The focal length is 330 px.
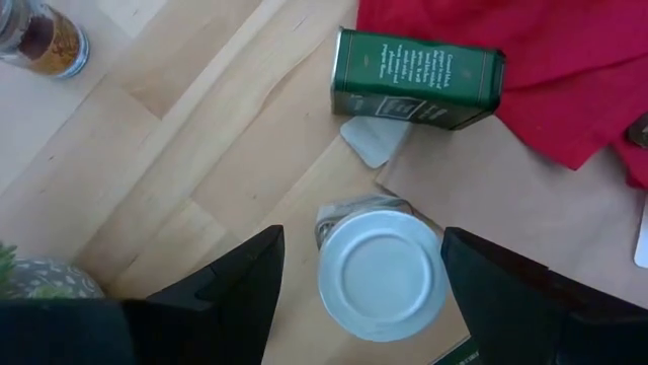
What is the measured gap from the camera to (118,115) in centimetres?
22.0

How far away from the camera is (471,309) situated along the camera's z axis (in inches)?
3.46

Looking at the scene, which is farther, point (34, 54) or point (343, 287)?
point (34, 54)

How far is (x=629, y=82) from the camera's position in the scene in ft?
0.631

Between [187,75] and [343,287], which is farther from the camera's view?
[187,75]

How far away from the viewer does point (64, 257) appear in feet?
0.732

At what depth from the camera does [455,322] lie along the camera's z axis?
21.9 centimetres

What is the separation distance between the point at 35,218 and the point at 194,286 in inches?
9.20

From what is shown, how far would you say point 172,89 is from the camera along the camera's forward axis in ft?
0.718

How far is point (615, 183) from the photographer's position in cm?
20.9

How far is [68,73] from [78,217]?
96mm

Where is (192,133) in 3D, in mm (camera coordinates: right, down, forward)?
(-90, -35, 219)

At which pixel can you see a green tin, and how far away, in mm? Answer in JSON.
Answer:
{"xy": [417, 79], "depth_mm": 158}

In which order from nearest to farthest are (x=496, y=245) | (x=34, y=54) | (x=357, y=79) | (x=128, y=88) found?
(x=496, y=245)
(x=357, y=79)
(x=34, y=54)
(x=128, y=88)

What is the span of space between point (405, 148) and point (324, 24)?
9.8cm

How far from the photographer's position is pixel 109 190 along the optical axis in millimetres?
221

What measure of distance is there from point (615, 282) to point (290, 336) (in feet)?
0.714

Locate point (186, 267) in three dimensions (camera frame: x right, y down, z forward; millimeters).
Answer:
(-95, 55, 222)

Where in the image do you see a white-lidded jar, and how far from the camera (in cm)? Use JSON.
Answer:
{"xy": [382, 274], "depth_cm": 10.6}
